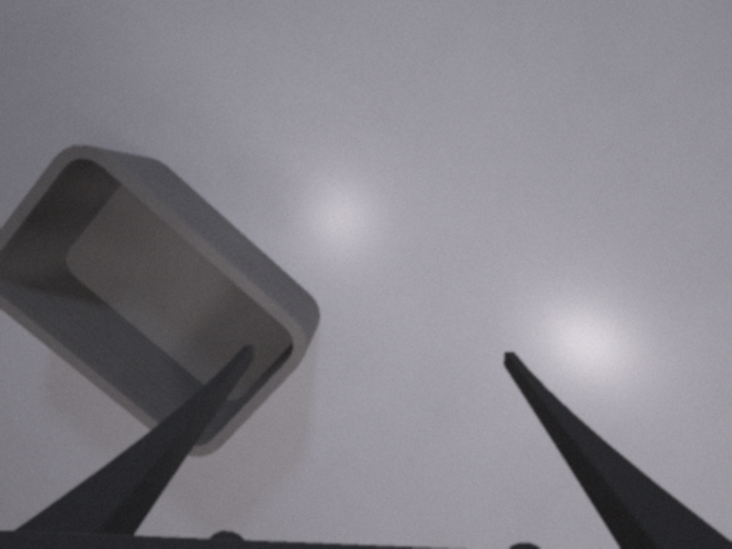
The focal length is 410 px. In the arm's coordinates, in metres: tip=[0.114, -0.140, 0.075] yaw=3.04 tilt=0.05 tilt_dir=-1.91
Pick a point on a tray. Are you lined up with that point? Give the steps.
Tray: at (149, 289)
Where the gripper would land: (376, 301)
Offset right in the image ≈ -0.124 m
Offset up in the image ≈ 0.004 m
Image right, in the arm's axes = (cos(yaw), sin(yaw)) = (cos(3.04), sin(3.04)) = (-0.995, 0.101)
Image up, in the arm's axes = (-sin(yaw), cos(yaw)) = (-0.101, -0.995)
Move = offset right * image right + offset up * image up = -0.124 * (-0.995, 0.101) + 0.004 * (-0.101, -0.995) = (0.123, -0.017) m
Target = tip + move = (0.114, -0.140) + (0.123, -0.017) = (0.237, -0.157) m
Distance to move = sqrt(0.123^2 + (-0.017)^2) = 0.124 m
Lined up (within 0.02 m)? 0.124 >= 0.02, so no
